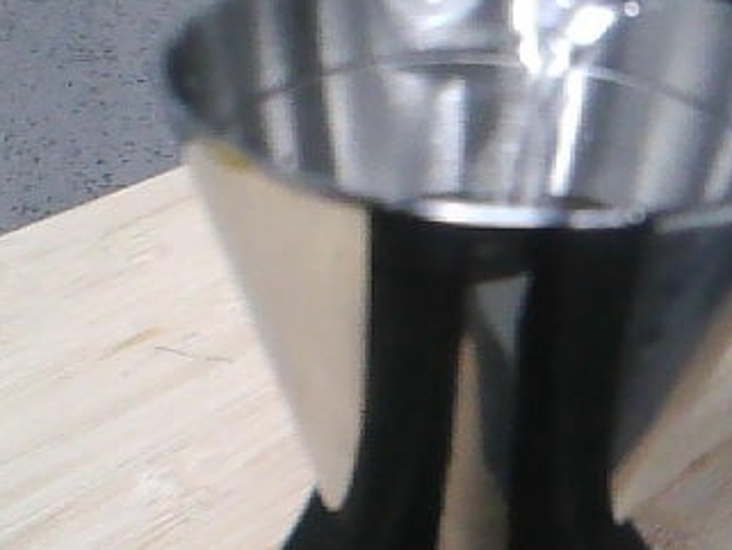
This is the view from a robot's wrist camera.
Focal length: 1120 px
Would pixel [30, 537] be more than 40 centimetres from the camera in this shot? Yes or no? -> No
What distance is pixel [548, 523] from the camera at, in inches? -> 3 inches
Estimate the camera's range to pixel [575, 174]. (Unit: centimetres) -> 11 centimetres
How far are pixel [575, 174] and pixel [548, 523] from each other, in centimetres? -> 4 centimetres
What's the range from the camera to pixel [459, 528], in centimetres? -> 8 centimetres
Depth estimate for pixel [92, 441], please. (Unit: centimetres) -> 26 centimetres
